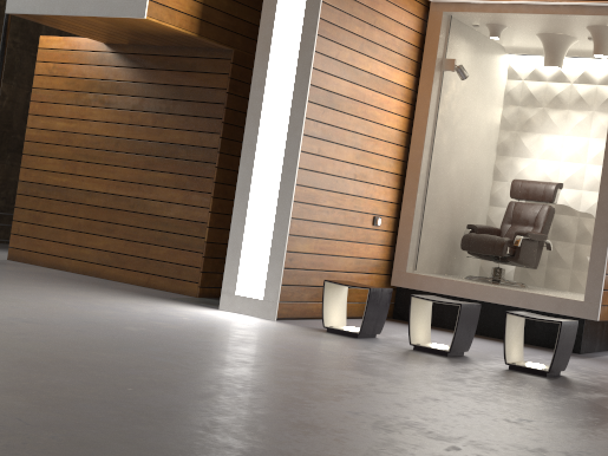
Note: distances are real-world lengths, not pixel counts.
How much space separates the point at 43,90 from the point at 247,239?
3.33 m

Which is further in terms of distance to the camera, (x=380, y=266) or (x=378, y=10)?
(x=380, y=266)

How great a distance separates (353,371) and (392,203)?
3.79 metres

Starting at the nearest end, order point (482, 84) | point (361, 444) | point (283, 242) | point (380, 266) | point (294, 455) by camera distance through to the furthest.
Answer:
1. point (294, 455)
2. point (361, 444)
3. point (283, 242)
4. point (380, 266)
5. point (482, 84)

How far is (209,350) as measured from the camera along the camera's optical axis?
6165 millimetres

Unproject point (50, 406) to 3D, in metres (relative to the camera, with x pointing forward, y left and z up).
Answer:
(4.06, 0.96, -0.68)

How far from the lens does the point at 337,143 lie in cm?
879

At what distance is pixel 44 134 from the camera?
10.6 metres

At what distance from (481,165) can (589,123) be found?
119cm

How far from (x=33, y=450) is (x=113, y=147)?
22.6 ft

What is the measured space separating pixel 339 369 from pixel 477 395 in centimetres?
83

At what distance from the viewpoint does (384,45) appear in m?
9.18

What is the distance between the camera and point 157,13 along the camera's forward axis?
850 centimetres

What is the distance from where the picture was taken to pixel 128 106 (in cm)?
1000

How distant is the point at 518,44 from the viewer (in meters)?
10.6

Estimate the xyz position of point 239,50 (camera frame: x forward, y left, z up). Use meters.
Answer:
(9.41, 0.58, 1.59)

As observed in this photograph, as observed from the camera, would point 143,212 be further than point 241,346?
Yes

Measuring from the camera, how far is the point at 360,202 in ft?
30.1

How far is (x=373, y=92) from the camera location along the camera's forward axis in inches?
360

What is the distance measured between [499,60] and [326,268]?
3442mm

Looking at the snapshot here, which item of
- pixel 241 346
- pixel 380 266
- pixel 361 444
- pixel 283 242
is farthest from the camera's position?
pixel 380 266

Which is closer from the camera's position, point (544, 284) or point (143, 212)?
point (143, 212)

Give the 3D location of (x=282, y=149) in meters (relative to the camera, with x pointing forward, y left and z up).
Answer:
(8.40, 0.17, 0.63)
